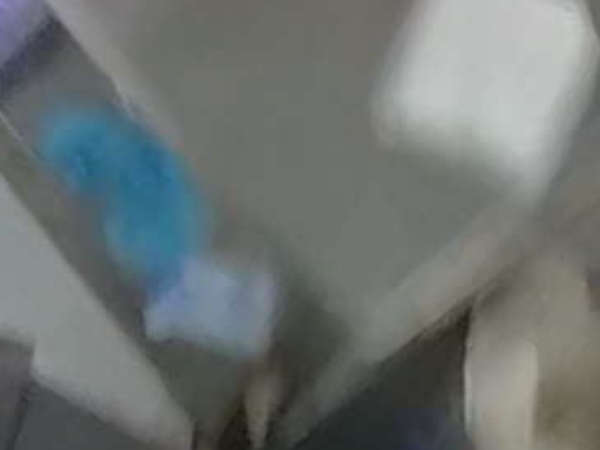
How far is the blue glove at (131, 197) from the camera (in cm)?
105.5
